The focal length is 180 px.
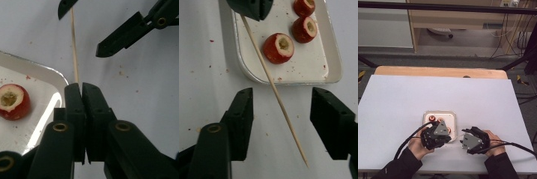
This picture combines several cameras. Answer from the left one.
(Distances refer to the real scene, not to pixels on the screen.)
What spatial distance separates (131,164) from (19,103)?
111 mm

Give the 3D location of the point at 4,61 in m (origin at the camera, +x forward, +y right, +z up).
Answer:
(0.167, -0.084, 0.028)

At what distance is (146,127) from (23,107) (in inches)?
4.19

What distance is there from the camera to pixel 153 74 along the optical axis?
0.618 ft

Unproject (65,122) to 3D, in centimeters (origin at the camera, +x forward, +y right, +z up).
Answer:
(6.7, -0.9, -1.2)

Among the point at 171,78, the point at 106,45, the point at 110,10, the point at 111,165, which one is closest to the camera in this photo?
the point at 111,165

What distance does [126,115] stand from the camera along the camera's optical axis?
0.168 meters

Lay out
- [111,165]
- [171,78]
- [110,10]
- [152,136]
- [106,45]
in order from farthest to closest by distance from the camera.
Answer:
[110,10]
[171,78]
[152,136]
[106,45]
[111,165]

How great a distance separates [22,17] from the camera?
205 mm

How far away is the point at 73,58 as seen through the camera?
0.613ft

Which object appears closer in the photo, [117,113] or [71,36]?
[117,113]

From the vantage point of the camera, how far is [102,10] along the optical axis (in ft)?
0.719

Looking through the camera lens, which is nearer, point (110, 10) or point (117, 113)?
point (117, 113)

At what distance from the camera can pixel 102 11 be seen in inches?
8.61

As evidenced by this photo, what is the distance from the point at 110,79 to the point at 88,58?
0.107 ft

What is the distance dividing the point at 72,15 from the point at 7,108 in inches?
5.32

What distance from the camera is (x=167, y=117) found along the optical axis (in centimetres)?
17.1

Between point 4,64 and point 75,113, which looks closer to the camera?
point 75,113

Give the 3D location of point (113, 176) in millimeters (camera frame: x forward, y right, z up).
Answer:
(65, 8, -30)

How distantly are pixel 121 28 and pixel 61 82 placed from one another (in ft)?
0.219

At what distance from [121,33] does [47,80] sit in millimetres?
78

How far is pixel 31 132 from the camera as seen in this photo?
0.149m

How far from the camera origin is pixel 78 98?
0.268 ft
